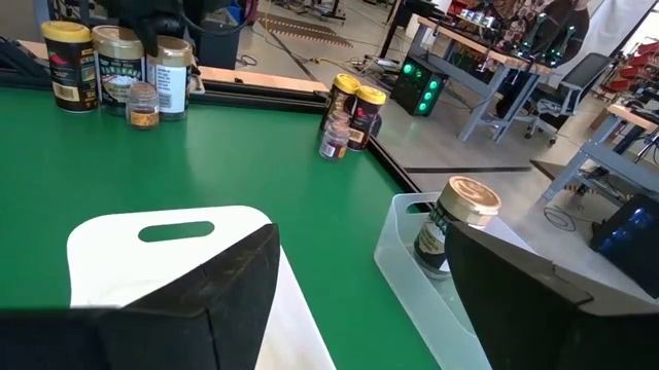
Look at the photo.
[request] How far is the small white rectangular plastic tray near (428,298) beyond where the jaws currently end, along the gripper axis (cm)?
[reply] 16.1 centimetres.
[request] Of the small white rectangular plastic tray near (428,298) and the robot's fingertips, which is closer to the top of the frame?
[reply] The robot's fingertips.
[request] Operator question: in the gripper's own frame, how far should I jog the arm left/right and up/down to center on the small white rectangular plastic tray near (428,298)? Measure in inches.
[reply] Right by 3.4 inches and down by 6.2 inches.
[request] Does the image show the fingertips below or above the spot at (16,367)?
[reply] Above.
